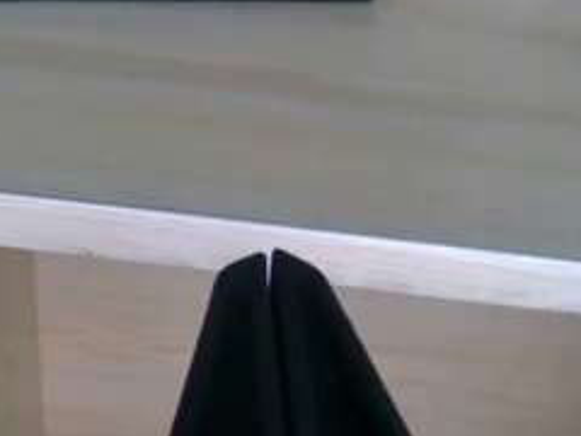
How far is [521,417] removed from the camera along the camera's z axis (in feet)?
2.91

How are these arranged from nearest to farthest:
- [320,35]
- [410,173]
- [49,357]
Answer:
[410,173] → [320,35] → [49,357]

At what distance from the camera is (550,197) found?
27.4 centimetres

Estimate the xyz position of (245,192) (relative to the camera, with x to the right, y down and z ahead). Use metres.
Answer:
(-0.015, -0.007, 0.249)

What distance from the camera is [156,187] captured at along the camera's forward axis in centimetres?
24.4

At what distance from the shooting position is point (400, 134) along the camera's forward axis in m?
0.30

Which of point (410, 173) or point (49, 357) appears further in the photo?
point (49, 357)

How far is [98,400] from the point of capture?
827mm

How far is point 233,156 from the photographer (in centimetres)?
26.8

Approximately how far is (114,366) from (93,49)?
21.05 inches

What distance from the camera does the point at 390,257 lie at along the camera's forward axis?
0.24 m

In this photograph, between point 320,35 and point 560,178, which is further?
point 320,35

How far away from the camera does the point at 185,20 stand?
37.2cm

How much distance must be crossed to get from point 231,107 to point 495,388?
2.145 ft

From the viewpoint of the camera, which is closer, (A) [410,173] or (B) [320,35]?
(A) [410,173]

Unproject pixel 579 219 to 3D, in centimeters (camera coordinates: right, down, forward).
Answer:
(9.0, 0.2, 26.4)

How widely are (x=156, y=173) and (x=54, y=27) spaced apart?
12.9cm

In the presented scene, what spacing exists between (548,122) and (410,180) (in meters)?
0.08

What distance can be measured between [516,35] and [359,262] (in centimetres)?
21.4

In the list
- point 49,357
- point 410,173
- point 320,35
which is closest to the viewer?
point 410,173

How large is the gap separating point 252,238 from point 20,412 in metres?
0.58

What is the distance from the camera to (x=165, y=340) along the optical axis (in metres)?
0.79

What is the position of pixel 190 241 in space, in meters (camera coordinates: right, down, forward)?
(-0.031, 0.008, 0.236)
